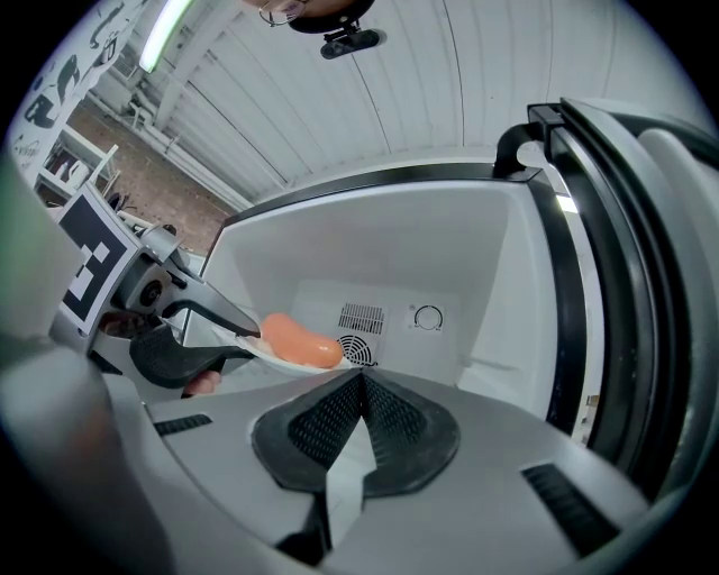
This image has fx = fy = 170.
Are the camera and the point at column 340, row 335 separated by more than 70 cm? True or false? false
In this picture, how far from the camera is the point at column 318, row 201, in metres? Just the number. 0.143
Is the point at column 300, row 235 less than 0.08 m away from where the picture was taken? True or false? false
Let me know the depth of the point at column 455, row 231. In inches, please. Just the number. 5.1
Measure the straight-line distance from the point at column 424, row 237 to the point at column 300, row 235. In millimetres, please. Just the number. 141
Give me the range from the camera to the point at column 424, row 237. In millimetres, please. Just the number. 149
